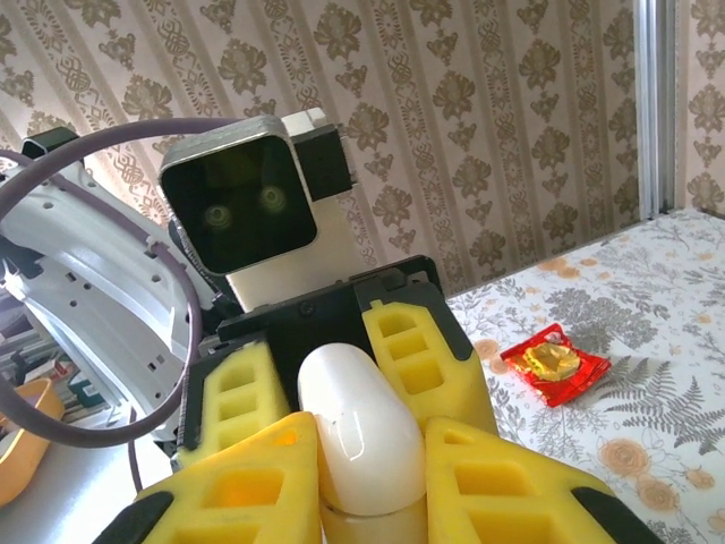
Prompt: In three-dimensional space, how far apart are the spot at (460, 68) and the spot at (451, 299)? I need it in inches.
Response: 14.1 in

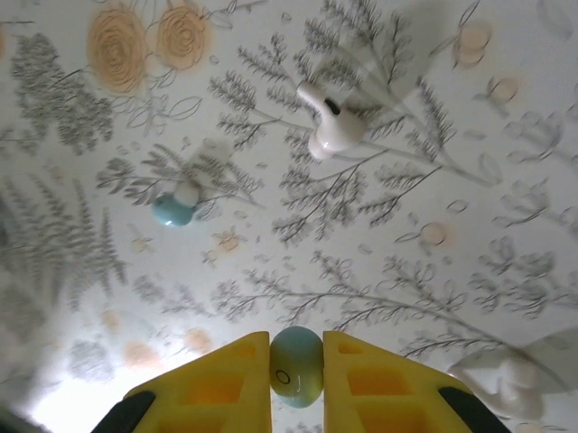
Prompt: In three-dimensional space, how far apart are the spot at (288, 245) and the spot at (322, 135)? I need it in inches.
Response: 2.2 in

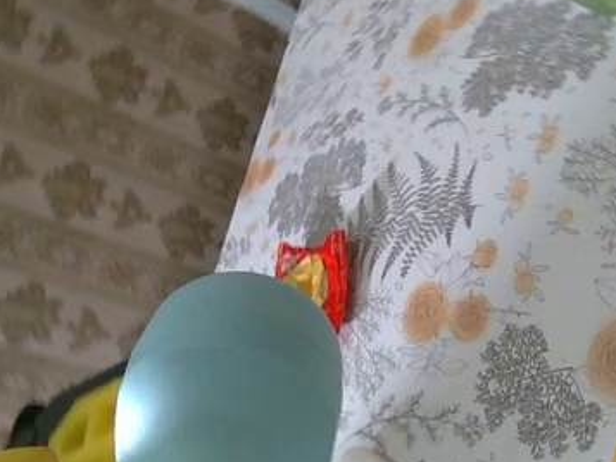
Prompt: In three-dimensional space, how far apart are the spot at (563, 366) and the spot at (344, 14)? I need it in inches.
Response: 18.6 in

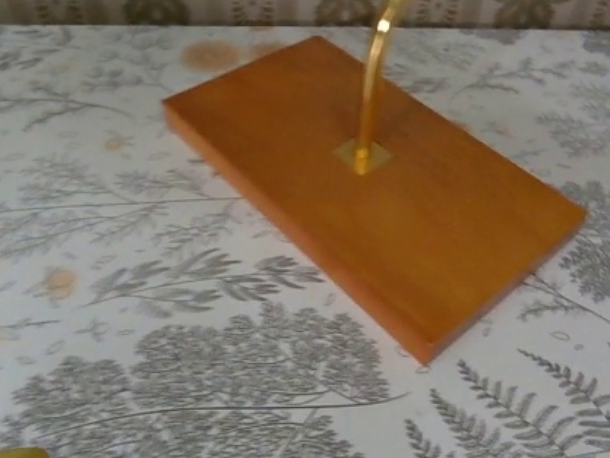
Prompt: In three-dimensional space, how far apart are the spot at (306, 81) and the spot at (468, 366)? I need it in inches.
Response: 7.9 in

